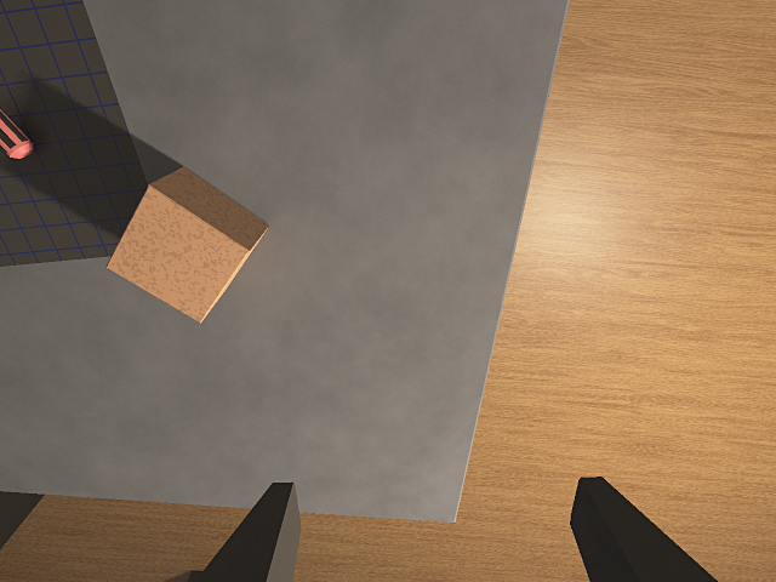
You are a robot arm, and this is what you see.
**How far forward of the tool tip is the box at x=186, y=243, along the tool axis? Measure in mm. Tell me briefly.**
Around 174 millimetres to go.

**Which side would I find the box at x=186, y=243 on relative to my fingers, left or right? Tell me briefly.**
Left, I think.

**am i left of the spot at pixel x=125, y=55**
No

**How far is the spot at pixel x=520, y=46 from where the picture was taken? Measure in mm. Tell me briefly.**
Roughly 259 millimetres.

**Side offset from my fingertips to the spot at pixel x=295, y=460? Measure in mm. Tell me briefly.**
About 97 millimetres to the left.

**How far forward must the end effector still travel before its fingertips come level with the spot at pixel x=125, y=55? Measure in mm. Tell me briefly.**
Looks like 220 millimetres.

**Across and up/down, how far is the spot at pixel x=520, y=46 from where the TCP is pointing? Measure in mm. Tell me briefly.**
Jog 64 millimetres to the right and 110 millimetres up.

